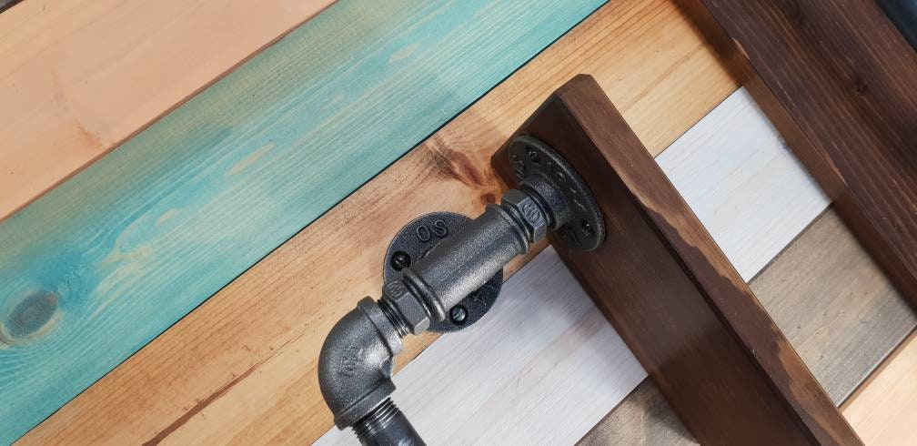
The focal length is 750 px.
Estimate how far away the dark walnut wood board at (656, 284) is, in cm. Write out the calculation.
Endpoints: (551, 93), (814, 445)
True size ≈ 33.0 cm
Apparent size = √((814 − 551)² + (445 − 93)²) = 439 px
Depth = focal length × true size / apparent size = 750 × 33.0 / 439 = 56.4 cm
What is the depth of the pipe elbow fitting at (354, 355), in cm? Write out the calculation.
Endpoints: (359, 301), (359, 420)
True size ≈ 9.3 cm
Apparent size = 420 − 301 = 119 px
Depth = focal length × true size / apparent size = 750 × 9.3 / 119 = 58.6 cm
